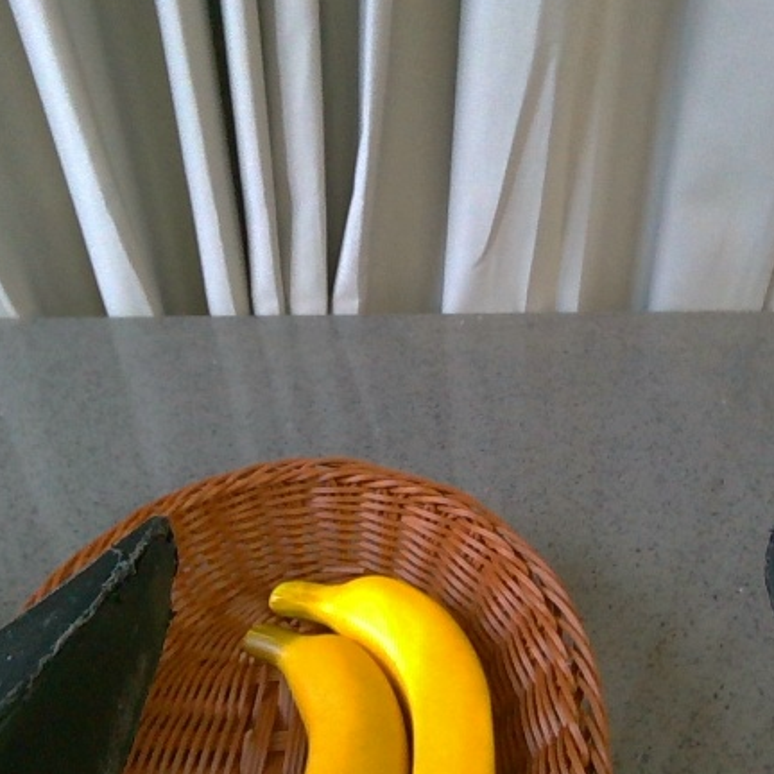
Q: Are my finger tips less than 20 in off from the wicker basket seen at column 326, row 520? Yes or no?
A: yes
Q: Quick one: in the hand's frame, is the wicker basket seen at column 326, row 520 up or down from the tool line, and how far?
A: down by 7.0 in
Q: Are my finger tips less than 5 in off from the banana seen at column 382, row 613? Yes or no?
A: no
